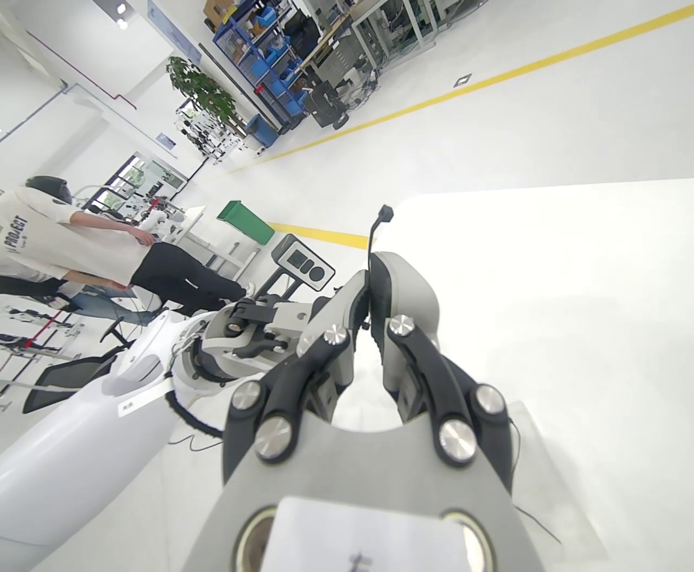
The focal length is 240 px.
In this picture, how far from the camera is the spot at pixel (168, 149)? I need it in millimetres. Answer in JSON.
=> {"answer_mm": 5196}
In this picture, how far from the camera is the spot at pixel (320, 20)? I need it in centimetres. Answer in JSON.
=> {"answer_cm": 314.8}
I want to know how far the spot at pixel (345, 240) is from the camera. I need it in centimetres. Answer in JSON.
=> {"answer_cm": 176.7}
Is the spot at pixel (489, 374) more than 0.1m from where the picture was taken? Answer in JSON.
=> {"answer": true}
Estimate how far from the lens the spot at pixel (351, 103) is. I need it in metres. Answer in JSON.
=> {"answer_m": 3.372}
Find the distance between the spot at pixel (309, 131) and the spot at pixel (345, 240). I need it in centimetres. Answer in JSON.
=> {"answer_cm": 302.6}
